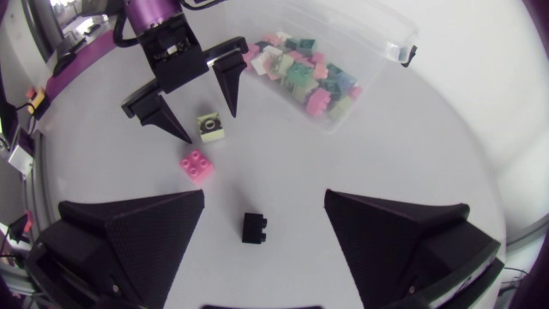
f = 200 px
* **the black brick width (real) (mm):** 21
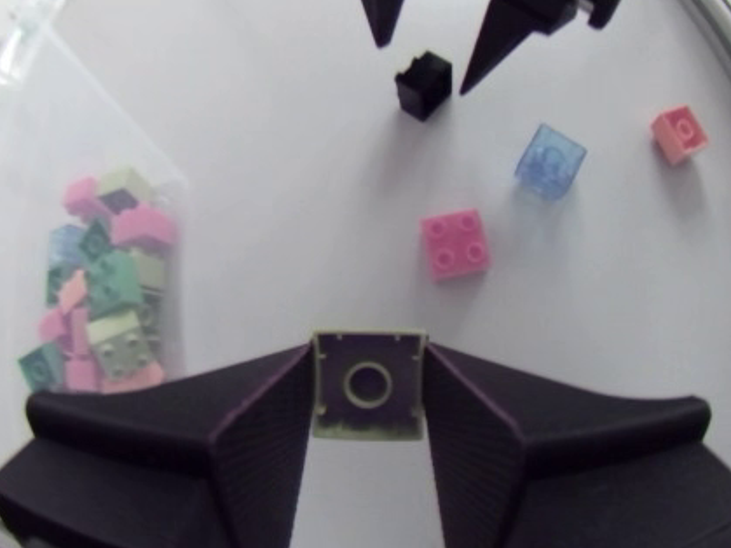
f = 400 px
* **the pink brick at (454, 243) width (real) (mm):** 32
